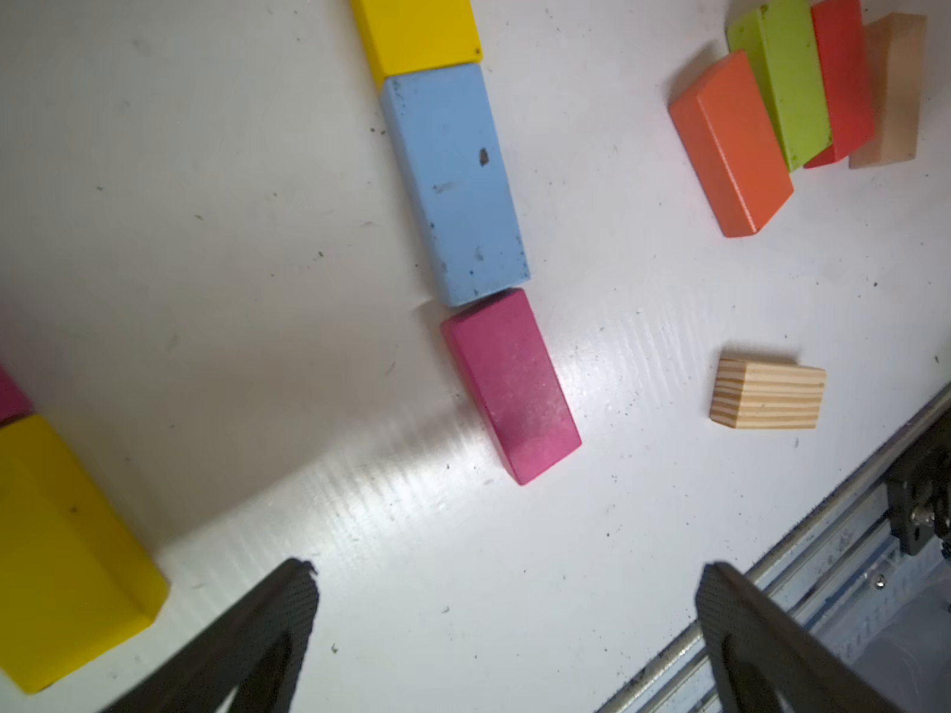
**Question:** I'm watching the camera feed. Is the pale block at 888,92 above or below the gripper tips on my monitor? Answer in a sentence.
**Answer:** The pale block at 888,92 appears above the gripper tips in the photo.

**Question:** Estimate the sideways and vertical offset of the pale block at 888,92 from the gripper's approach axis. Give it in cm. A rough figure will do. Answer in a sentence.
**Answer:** Aligning the claw with the pale block at 888,92 in the tool frame takes 18 centimeters to the right and 11 centimeters up.

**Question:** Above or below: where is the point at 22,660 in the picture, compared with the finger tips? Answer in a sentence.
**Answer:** In the picture, the point at 22,660 is below the finger tips.

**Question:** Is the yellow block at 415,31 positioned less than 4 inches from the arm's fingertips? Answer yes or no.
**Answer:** No.

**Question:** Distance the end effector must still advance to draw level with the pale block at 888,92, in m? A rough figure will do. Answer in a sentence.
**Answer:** The fingertips would draw level with the pale block at 888,92 after a forward move of 0.15 meters.

